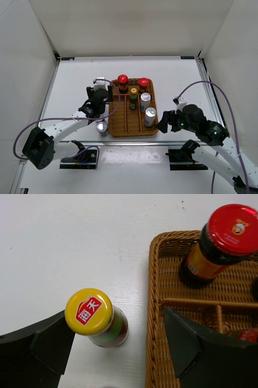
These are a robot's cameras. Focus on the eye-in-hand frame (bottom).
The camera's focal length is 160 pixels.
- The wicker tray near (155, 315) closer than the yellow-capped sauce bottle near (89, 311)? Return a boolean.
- False
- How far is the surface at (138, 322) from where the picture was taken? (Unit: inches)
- ~11.4 inches.
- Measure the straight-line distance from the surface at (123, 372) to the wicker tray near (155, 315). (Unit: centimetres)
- ~11.5 centimetres.
